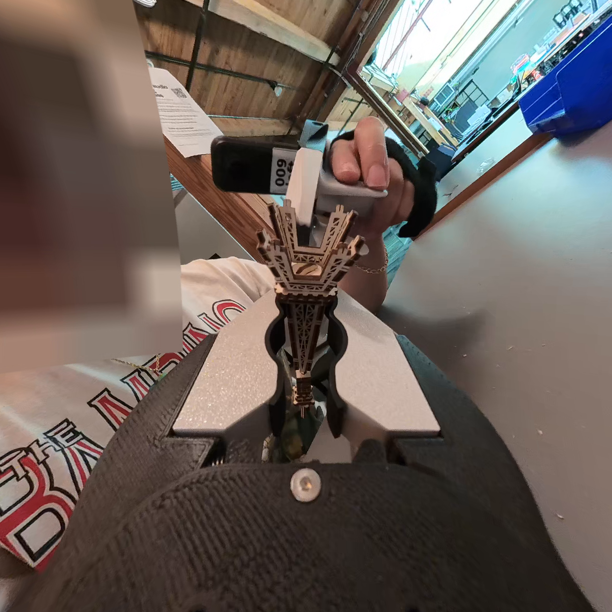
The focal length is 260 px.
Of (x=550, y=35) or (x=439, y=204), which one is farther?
(x=550, y=35)

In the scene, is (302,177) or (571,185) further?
(571,185)

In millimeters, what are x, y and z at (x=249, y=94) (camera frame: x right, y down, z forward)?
(-834, -3118, 3786)

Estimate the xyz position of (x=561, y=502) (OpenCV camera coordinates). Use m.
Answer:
(0.102, 0.079, 0.103)

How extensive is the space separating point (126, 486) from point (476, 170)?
101.7 centimetres

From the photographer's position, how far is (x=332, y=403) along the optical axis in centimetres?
7.2

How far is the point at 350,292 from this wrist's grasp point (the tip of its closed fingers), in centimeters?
23.7

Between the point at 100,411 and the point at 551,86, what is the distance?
0.899 meters

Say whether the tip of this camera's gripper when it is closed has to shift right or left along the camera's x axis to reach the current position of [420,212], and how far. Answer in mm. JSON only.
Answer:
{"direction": "right", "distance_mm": 97}

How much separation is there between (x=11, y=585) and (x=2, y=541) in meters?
0.030

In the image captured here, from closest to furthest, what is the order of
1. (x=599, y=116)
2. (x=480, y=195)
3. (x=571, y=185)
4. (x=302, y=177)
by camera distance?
1. (x=302, y=177)
2. (x=571, y=185)
3. (x=599, y=116)
4. (x=480, y=195)

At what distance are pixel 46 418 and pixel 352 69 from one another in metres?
5.877

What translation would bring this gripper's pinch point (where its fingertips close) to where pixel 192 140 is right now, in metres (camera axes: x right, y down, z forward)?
(-0.427, -0.610, 0.813)

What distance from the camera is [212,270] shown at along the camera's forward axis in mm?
429

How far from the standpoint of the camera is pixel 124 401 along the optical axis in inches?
10.63

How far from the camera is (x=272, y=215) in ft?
0.350

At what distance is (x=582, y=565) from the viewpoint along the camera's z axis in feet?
0.285

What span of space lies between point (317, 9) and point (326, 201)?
200.40 inches

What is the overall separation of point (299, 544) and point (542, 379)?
17.3 centimetres

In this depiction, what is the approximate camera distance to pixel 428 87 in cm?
493.8

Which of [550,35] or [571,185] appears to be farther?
[550,35]

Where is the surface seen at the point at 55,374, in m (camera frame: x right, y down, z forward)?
(-0.246, 0.068, 0.253)

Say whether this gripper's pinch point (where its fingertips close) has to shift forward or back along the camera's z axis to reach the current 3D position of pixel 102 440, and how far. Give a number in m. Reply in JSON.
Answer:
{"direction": "forward", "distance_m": 0.094}

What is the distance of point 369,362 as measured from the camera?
0.082 meters

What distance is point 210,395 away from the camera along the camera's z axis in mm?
71

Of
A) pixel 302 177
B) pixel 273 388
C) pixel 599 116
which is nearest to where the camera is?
pixel 273 388

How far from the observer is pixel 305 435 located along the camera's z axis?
1.249 ft
